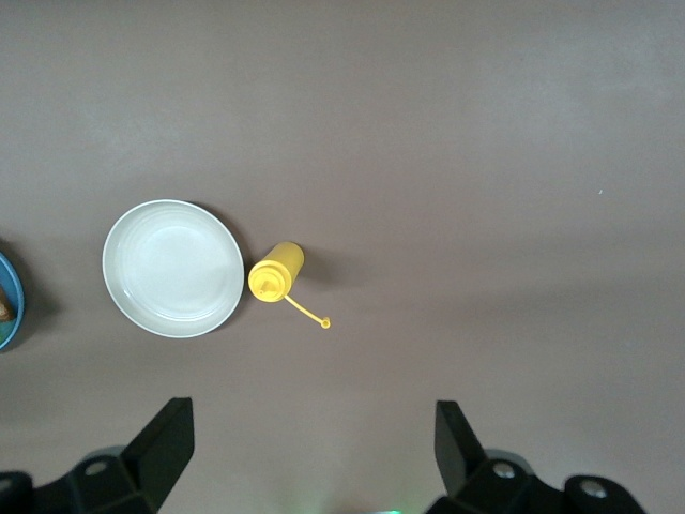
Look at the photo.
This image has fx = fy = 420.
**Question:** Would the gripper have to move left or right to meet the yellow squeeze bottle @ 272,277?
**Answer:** Left

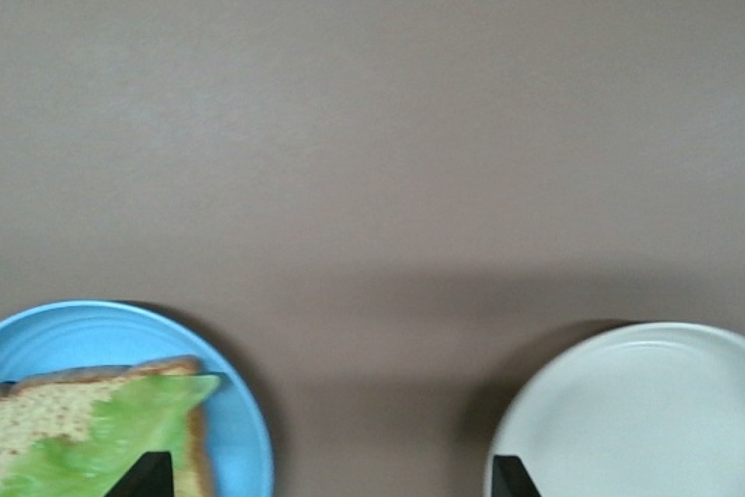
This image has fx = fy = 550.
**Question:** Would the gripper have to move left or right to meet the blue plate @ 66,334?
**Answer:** Left

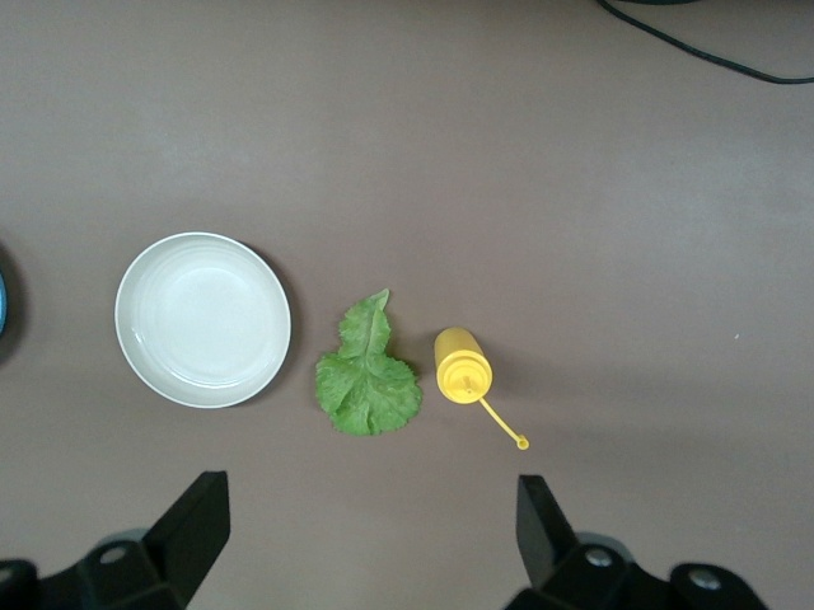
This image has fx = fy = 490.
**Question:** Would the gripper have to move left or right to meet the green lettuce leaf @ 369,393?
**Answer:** Left

